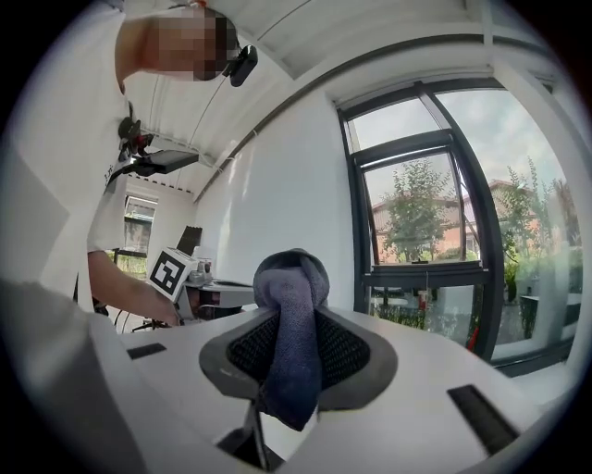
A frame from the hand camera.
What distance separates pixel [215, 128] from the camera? The z-distance from the camera to pixel [215, 128] is 142 cm.
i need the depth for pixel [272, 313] In camera coordinates, pixel [272, 313] has a depth of 9 cm.
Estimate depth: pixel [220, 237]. The estimated depth of pixel [220, 237] from the camera is 162 cm.
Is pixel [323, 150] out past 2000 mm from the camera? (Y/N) N.
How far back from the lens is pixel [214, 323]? Measured from the camera, pixel [214, 323] is 6 cm away.
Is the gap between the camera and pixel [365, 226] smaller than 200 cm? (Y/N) Y.
